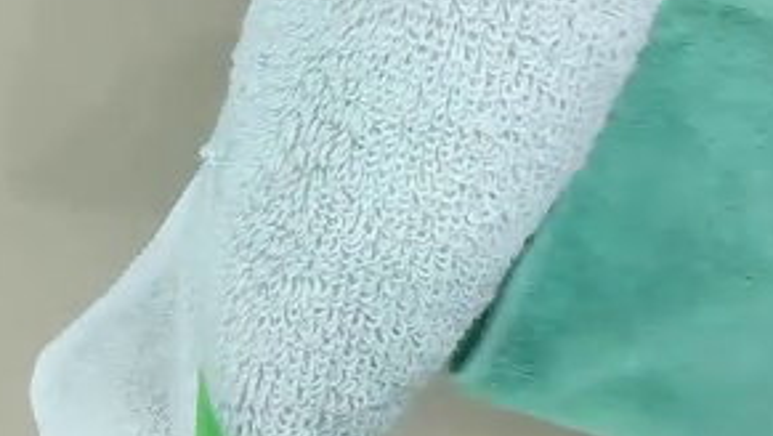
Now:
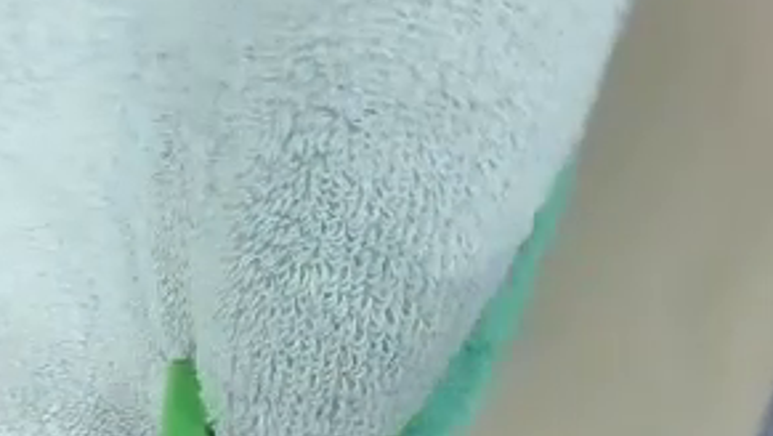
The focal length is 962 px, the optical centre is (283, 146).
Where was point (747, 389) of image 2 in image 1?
out of view
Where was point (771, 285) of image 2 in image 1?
out of view
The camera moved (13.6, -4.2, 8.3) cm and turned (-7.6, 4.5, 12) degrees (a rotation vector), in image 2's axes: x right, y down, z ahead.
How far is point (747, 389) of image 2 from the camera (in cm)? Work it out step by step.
Match in image 1: out of view, so can't triangulate
Depth by eye ≈ 25.6 cm
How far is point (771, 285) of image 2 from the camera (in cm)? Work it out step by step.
Match in image 1: out of view, so can't triangulate
Depth by eye ≈ 24.6 cm
